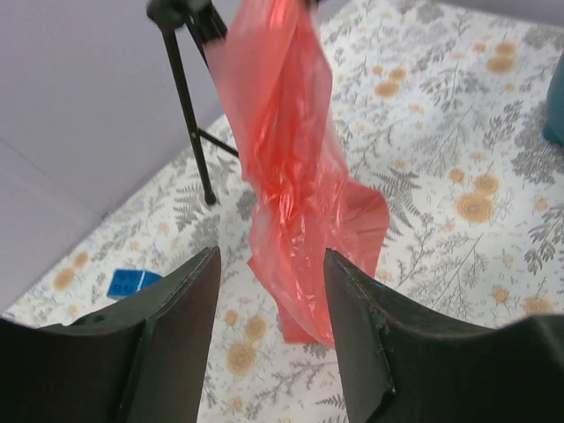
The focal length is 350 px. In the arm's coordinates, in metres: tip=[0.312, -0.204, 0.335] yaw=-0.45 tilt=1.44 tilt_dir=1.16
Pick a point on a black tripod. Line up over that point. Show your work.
Black tripod: at (171, 15)
Spot straight below the gripper: (340, 366)
Offset right in the image ≈ -0.093 m
Offset up in the image ≈ 0.239 m
Image right, in the arm's axes = (cos(yaw), sin(yaw)) = (cos(-0.45), sin(-0.45)) = (0.900, -0.435)
Image up, in the arm's axes = (-sin(yaw), cos(yaw)) = (0.435, 0.900)
Move = offset right · image right + offset up · image up = -0.093 · (0.900, -0.435) + 0.239 · (0.435, 0.900) = (0.020, 0.256) m
New position = tip + move = (0.312, -0.204) + (0.020, 0.256) = (0.332, 0.052) m
Length of the move = √(0.020² + 0.256²) = 0.257 m
Lined up before the move (within 0.02 m)? 0.257 ≥ 0.02, so no
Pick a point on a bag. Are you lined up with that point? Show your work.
Bag: at (269, 68)
Spot straight below the gripper: (340, 366)
Offset right in the image ≈ 0.010 m (measured in the arm's xy plane; from this camera angle, the point appears left of the landing spot)
Offset up in the image ≈ 0.067 m
Image right, in the arm's axes = (cos(yaw), sin(yaw)) = (cos(-0.45), sin(-0.45)) = (0.900, -0.435)
Image up, in the arm's axes = (-sin(yaw), cos(yaw)) = (0.435, 0.900)
Move = offset right · image right + offset up · image up = 0.010 · (0.900, -0.435) + 0.067 · (0.435, 0.900) = (0.038, 0.056) m
New position = tip + move = (0.312, -0.204) + (0.038, 0.056) = (0.350, -0.148) m
Length of the move = √(0.038² + 0.056²) = 0.068 m
Lined up (within 0.02 m)? 0.068 ≥ 0.02, so no
